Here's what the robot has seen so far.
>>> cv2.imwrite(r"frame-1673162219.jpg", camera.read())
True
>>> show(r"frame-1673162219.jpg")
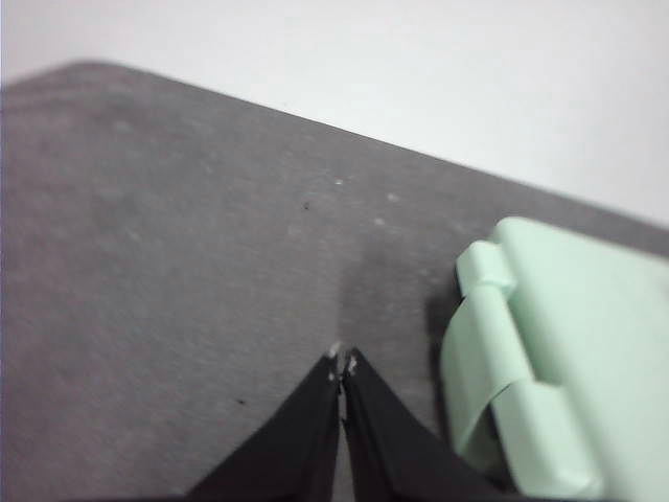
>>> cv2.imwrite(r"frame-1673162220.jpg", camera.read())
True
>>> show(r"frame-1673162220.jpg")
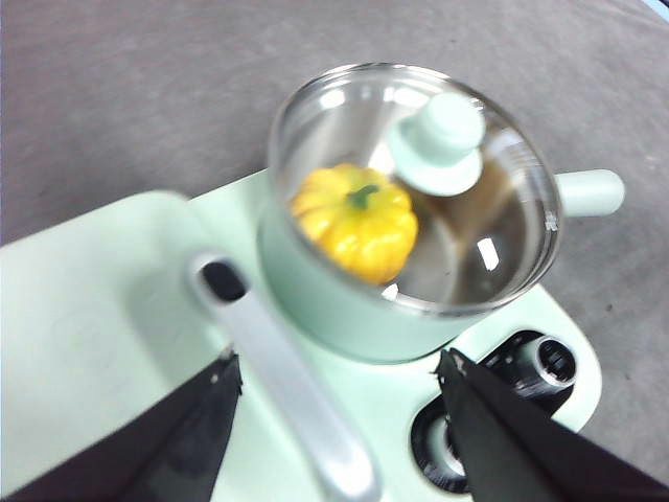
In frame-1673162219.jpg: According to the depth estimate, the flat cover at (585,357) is 22.3 centimetres from the camera.
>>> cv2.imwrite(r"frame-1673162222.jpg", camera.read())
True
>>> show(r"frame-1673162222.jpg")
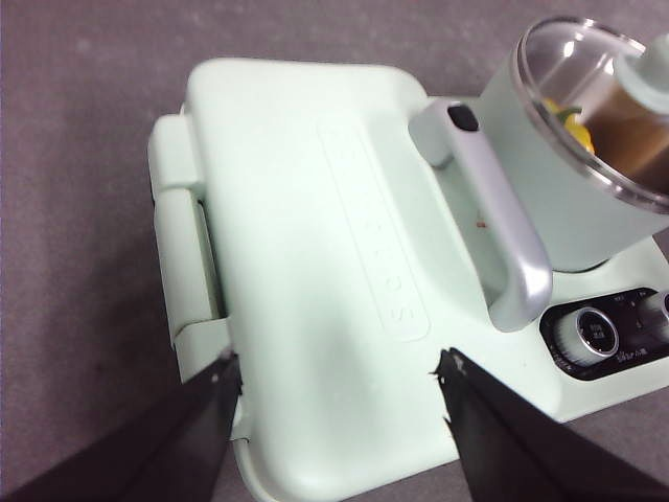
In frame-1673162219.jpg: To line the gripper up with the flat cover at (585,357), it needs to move 11.4 centimetres right.
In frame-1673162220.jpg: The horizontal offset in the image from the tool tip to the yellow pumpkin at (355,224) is 0.8 centimetres right.
